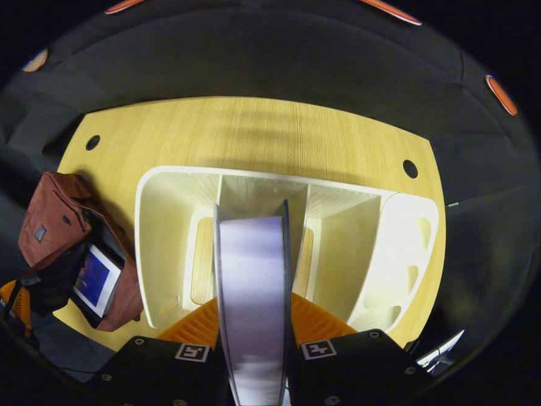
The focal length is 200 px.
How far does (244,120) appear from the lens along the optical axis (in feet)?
1.35

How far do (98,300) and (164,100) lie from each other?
1.930 feet

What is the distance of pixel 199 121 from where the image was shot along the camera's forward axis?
40.7 centimetres

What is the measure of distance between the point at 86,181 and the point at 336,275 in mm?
604

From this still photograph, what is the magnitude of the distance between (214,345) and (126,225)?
15.09 inches

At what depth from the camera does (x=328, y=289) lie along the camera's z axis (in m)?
0.28

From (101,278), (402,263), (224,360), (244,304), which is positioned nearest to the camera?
(224,360)

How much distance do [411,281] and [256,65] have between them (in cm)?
45.8

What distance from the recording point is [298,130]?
41.4cm

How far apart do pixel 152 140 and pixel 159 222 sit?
11.63 inches

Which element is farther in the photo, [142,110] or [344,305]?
[142,110]

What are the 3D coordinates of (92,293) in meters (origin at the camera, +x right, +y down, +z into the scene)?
(-0.363, 0.210, 0.240)

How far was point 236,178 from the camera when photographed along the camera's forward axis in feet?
0.59

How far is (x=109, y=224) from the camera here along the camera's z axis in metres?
0.28

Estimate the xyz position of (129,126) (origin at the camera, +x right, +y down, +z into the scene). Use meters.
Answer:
(-0.369, -0.242, 0.394)

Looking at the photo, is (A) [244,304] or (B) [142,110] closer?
(A) [244,304]

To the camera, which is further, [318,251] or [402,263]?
[318,251]

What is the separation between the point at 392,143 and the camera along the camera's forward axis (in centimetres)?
43.3

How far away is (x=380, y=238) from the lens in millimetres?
187

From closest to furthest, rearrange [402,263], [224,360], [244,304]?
1. [224,360]
2. [244,304]
3. [402,263]

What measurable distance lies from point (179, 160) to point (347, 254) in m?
0.37

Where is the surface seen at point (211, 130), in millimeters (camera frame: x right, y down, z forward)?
(-128, -186, 401)

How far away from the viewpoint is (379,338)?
6.0 centimetres
